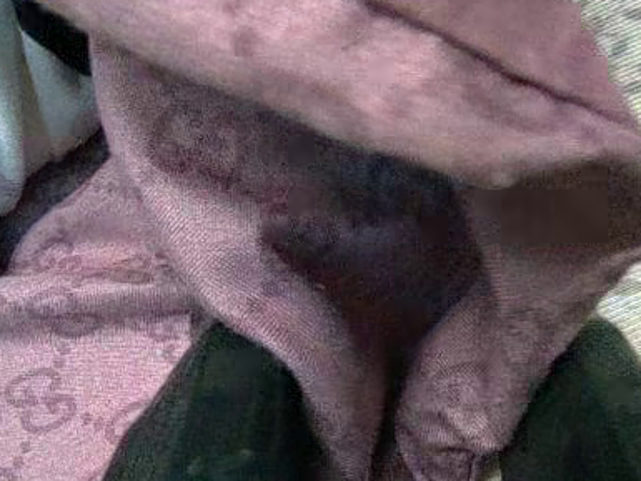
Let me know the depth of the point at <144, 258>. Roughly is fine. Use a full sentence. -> From the viewpoint of this photo, the point at <144, 258> is 10 centimetres away.
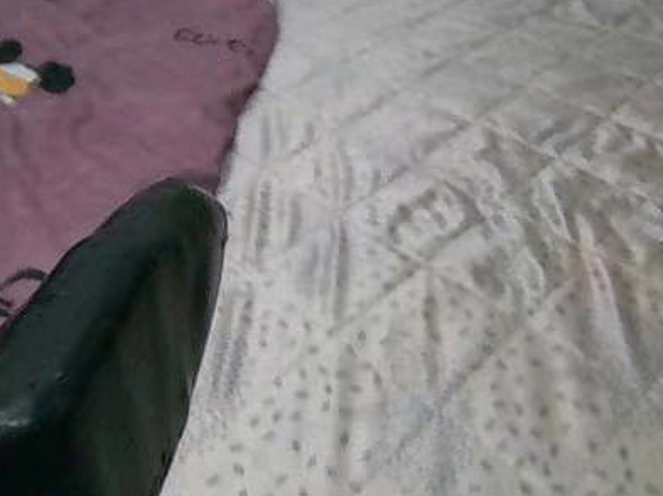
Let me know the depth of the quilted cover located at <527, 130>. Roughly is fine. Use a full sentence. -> From the viewpoint of this photo, the quilted cover located at <527, 130> is 68 centimetres away.
